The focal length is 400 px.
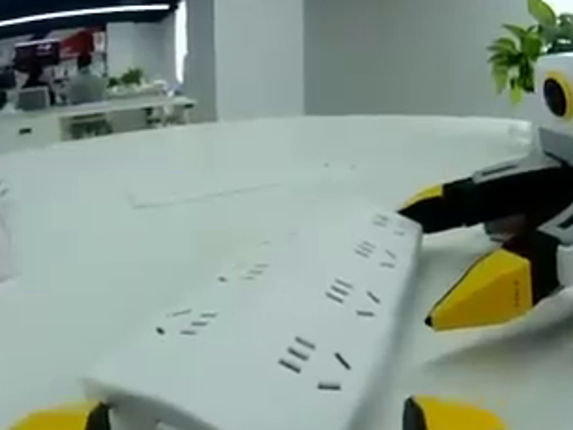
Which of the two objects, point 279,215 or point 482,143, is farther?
point 482,143

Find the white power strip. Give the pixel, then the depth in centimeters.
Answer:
[276, 337], 13.1 centimeters

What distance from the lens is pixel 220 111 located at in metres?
3.089

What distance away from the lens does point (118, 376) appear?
0.107 meters

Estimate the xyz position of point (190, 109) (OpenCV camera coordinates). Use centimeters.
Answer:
(-66.3, -74.1, 264.2)

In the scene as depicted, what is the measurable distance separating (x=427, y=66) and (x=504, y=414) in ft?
9.682

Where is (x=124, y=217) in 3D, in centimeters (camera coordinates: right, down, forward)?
(-14.6, 0.2, 33.7)

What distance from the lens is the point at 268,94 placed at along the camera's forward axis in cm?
323.7

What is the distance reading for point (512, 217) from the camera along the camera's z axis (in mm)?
238

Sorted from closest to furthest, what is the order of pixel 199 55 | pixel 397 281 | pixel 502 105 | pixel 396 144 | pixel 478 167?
1. pixel 397 281
2. pixel 478 167
3. pixel 396 144
4. pixel 502 105
5. pixel 199 55

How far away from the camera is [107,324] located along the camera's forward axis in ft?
0.618

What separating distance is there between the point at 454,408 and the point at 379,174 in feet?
1.330

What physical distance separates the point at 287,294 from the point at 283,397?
50 millimetres

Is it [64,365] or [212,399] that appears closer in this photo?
[212,399]

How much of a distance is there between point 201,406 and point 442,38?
295.2cm

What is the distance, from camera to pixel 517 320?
7.49 inches

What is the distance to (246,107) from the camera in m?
3.182

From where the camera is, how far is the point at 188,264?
0.838ft
